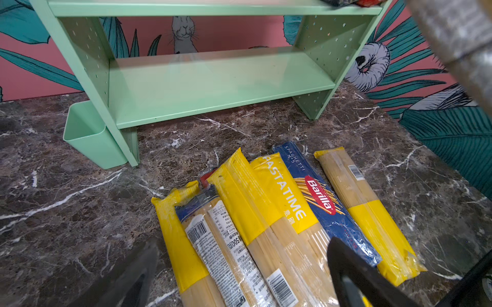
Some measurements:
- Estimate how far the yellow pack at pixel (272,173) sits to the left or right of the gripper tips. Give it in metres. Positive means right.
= 0.063
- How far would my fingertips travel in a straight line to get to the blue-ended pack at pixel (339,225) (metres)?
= 0.294
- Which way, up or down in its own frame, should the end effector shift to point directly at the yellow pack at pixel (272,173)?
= down
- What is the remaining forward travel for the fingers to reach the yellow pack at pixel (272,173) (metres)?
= 0.212
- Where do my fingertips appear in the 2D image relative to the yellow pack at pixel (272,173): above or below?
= below
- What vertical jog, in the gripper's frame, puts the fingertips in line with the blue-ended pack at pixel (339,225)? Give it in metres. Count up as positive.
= -0.171
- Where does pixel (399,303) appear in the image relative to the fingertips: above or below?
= below
